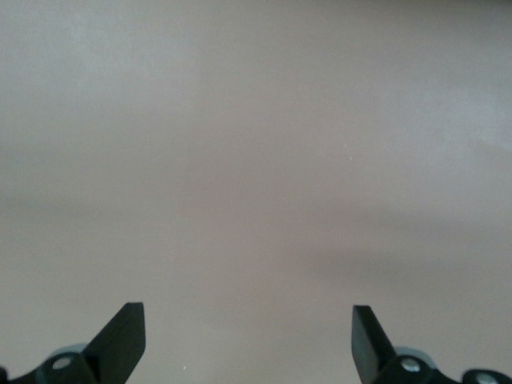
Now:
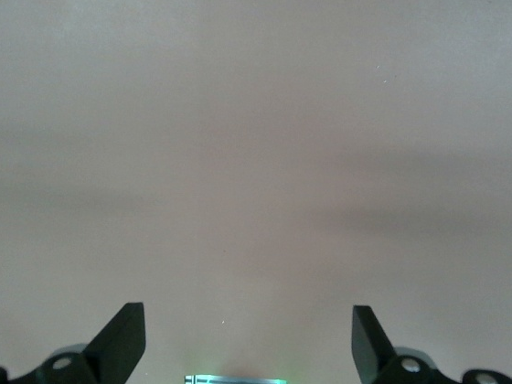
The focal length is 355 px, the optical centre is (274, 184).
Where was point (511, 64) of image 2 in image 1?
[456, 155]
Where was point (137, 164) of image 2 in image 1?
[123, 208]
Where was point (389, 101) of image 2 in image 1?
[353, 176]
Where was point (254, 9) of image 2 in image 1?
[244, 88]
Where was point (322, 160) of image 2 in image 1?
[291, 221]
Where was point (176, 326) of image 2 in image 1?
[137, 368]
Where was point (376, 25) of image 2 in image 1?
[345, 112]
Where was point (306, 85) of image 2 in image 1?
[283, 155]
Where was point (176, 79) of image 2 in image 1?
[169, 138]
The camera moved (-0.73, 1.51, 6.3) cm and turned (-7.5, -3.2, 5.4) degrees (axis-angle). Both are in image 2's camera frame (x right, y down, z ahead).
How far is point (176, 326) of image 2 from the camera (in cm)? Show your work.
Same point in image 1: (137, 368)
Lens distortion: small
Corrected for the turn = (137, 368) rotated by (7.5, 3.2, -5.4) degrees = (181, 320)
Parallax in y = 320 − 326 = -6 px, too small to triangulate
Depth by eye ≈ 62.2 cm
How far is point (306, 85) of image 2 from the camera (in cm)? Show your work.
Same point in image 1: (283, 155)
Lens distortion: small
Corrected for the turn = (283, 155) rotated by (7.5, 3.2, -5.4) degrees = (298, 106)
Parallax in y = 106 − 85 = 21 px
Pixels from centre = 106 − 184 = -78 px
Depth = (focal length × move down − pixels from centre × move ahead) / parallax = (355 × 1.51 − (-78) × 6.3) / 21 = (536.05 − (-491.4)) / 21 = 1027.45 / 21 = 48.9 cm
